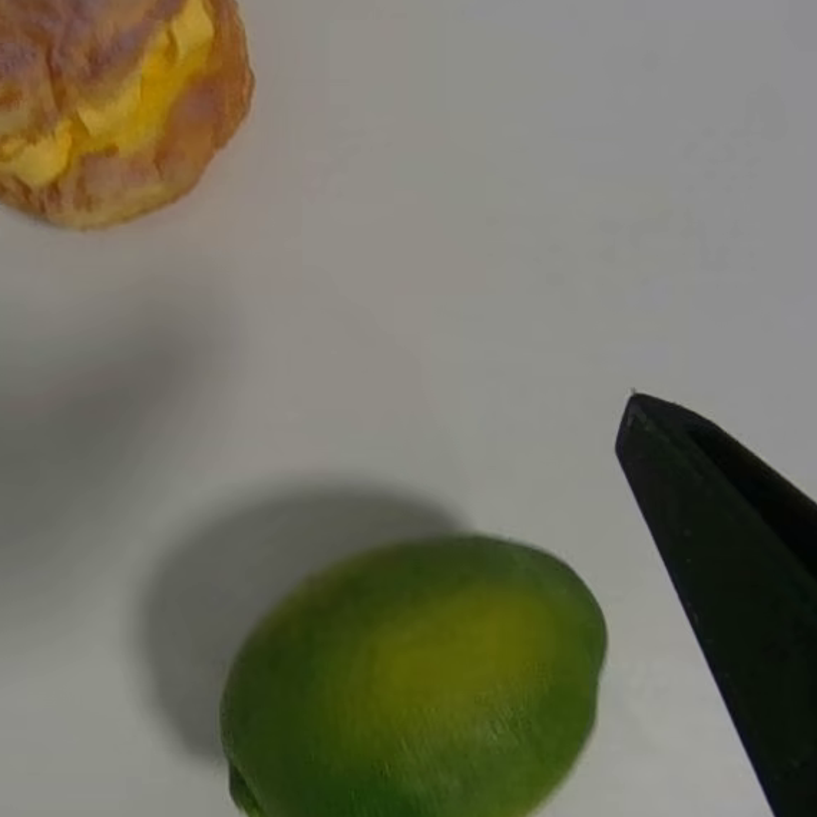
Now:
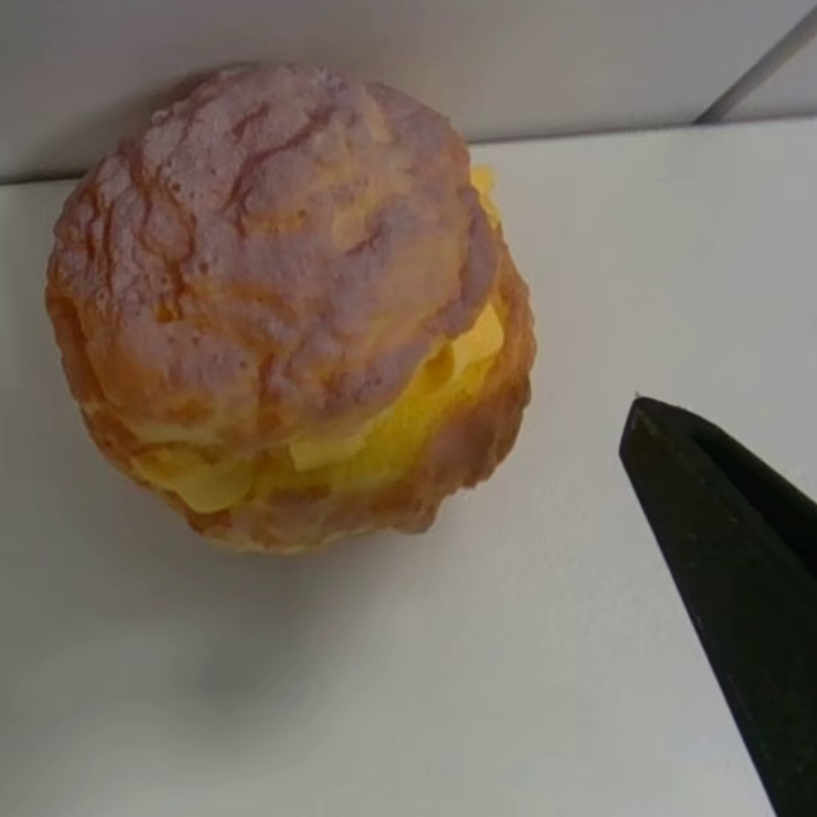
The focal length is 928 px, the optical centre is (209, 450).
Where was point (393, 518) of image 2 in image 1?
[168, 166]
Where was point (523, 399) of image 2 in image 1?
[244, 78]
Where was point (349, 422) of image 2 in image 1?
[110, 84]
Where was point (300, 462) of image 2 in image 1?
[91, 128]
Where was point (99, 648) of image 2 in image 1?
out of view
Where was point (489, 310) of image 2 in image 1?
[194, 2]
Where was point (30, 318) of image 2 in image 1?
out of view
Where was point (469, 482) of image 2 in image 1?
[217, 139]
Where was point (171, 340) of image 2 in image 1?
out of view
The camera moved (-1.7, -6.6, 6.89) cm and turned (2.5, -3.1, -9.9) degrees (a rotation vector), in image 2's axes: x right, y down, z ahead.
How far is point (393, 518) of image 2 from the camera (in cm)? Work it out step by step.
Match in image 1: (168, 166)
Lens distortion: small
Corrected for the turn = (168, 166) rotated by (-2.5, 3.1, 9.9) degrees = (264, 211)
Shift in y = 211 - 518 = -307 px
Pixels from centre = 211 - 450 = -239 px
Depth = (focal length * move down - pixels from centre * move ahead) / shift = (928 * (-6.6) - (-239) * 6.89) / (-307) = (-6124.8 - (-1646.71)) / (-307) = -4478.09 / (-307) = 14.6 cm
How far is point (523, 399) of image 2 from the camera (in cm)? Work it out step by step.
Match in image 1: (244, 78)
Lens distortion: small
Corrected for the turn = (244, 78) rotated by (-2.5, 3.1, 9.9) degrees = (353, 138)
Shift in y = 138 - 399 = -261 px
Pixels from centre = 138 - 450 = -312 px
Depth = (focal length * move down - pixels from centre * move ahead) / shift = (928 * (-6.6) - (-312) * 6.89) / (-261) = (-6124.8 - (-2149.68)) / (-261) = -3975.12 / (-261) = 15.2 cm
